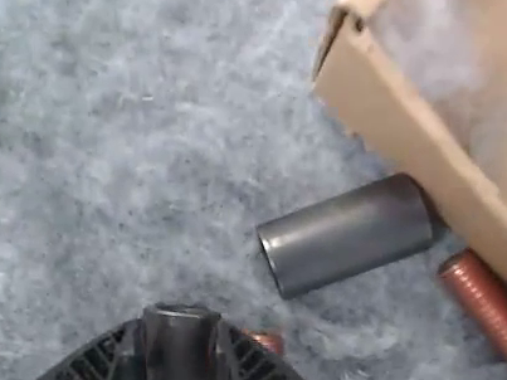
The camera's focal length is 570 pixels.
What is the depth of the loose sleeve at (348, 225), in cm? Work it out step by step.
Physical size ≈ 1.8 cm
Opposite edges: (338, 197), (366, 271)
Apparent size = sqrt((366 - 338)^2 + (271 - 197)^2) = 79 px
Distance = focal length * physical size / apparent size = 570 * 1.8 / 79 = 13.0 cm
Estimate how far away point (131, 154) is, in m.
0.15
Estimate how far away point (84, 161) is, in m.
0.15
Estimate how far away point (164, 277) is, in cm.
14.4
